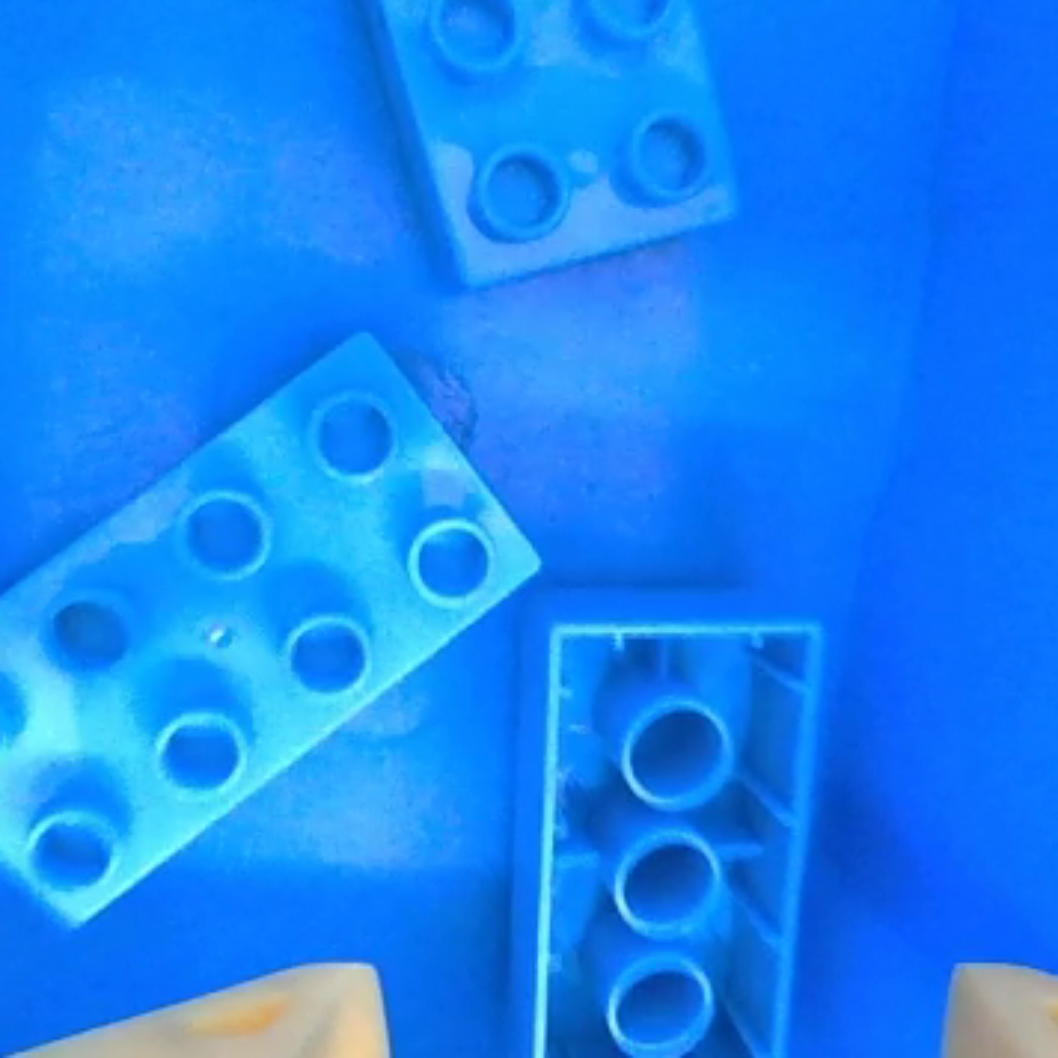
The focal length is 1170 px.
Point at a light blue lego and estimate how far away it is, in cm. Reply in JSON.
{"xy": [313, 557], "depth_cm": 11.9}
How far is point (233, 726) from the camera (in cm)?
11.7
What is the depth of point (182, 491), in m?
0.115
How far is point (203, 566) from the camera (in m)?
0.113
